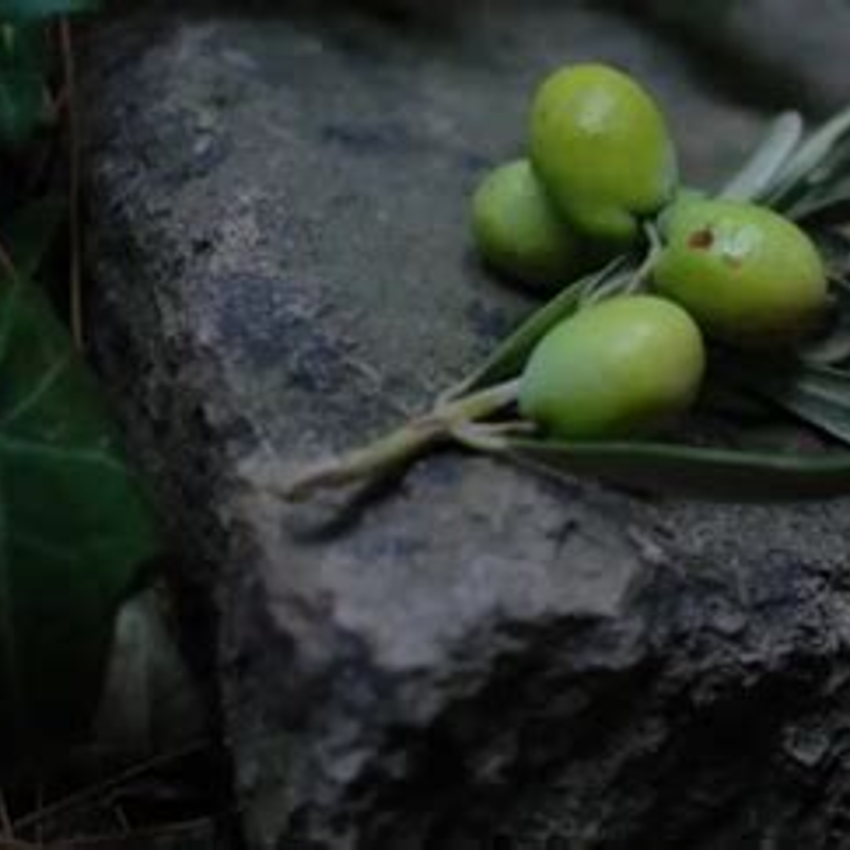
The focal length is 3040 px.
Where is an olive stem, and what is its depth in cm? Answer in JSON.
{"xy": [404, 442], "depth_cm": 34.6}
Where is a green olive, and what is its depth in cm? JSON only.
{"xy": [613, 369], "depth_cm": 34.5}
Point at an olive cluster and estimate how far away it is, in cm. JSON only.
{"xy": [610, 218], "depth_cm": 37.1}
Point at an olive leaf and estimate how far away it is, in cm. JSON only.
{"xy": [729, 470], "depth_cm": 34.8}
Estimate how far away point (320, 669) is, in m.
0.331
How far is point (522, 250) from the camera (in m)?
0.383
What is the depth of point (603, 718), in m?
0.353
